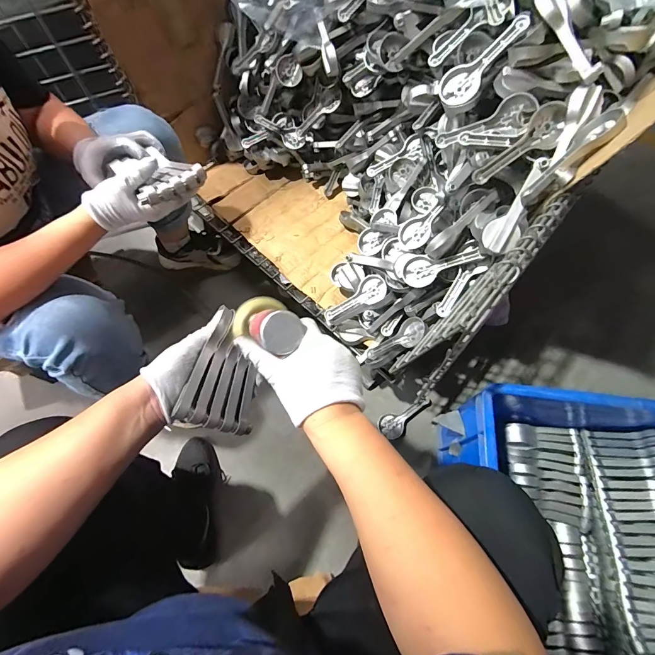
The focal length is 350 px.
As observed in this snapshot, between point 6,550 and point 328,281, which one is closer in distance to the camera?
point 6,550

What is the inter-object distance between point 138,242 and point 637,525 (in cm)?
124.6

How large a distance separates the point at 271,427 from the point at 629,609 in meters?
0.658

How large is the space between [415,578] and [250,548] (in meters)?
0.558

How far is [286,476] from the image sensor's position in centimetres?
76.3

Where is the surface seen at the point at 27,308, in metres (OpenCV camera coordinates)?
(-0.377, -0.024, 0.443)

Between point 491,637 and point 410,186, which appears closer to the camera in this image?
point 491,637

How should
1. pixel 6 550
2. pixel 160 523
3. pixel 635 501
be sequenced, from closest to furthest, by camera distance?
pixel 6 550 < pixel 635 501 < pixel 160 523

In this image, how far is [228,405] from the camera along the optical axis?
39.0 centimetres

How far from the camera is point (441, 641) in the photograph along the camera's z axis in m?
0.238

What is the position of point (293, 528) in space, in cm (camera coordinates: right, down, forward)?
(-6.9, 41.0, 72.2)

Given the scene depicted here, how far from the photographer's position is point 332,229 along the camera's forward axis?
2.851 feet

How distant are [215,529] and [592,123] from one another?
921 millimetres

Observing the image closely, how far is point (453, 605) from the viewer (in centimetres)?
24.6

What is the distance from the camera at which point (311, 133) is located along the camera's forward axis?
876 millimetres

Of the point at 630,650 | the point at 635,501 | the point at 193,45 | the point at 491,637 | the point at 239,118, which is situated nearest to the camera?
the point at 491,637

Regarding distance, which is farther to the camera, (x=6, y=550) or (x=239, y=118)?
(x=239, y=118)

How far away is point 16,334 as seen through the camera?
0.442 metres

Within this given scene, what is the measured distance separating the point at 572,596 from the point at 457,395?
387 millimetres

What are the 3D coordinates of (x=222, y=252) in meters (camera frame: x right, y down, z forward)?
(-0.277, -0.199, 0.931)

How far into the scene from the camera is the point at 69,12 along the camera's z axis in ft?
2.023

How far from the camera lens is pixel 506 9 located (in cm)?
51.2

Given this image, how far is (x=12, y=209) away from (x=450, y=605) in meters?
0.690
